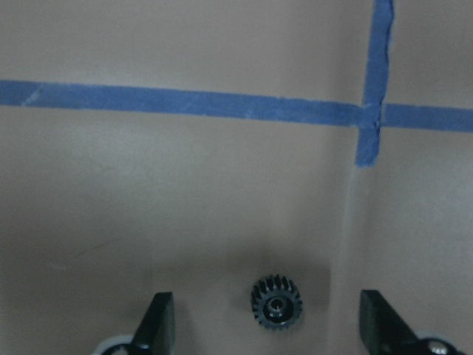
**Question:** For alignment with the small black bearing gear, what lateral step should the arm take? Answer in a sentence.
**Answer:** The off-center distance of the small black bearing gear from the gripper centerline is 5 millimetres to the right.

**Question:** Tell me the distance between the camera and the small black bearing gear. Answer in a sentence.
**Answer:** The picture puts the small black bearing gear at a depth of 152 millimetres.

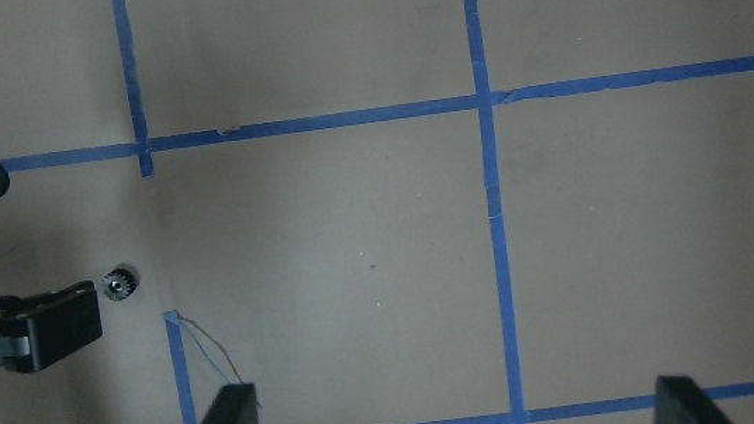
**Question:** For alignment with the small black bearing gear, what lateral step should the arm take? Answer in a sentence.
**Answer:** The off-center distance of the small black bearing gear from the gripper centerline is 217 millimetres to the left.

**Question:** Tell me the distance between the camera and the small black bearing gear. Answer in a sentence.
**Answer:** The picture puts the small black bearing gear at a depth of 474 millimetres.

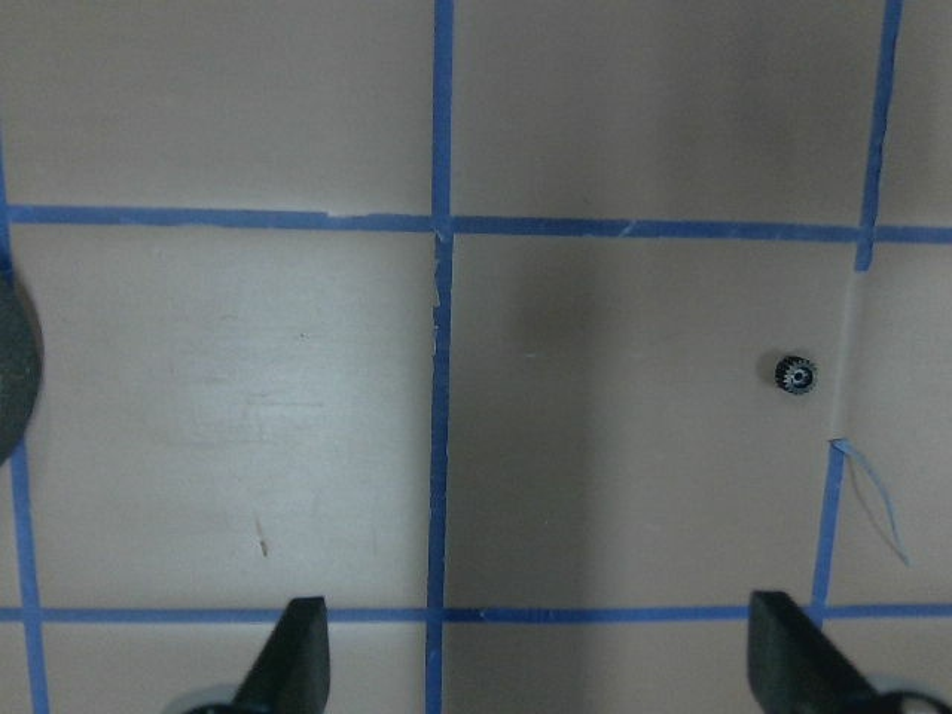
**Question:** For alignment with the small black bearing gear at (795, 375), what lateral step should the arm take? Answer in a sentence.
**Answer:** The off-center distance of the small black bearing gear at (795, 375) from the gripper centerline is 170 millimetres to the right.

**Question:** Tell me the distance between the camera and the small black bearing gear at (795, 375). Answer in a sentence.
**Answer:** The picture puts the small black bearing gear at (795, 375) at a depth of 404 millimetres.

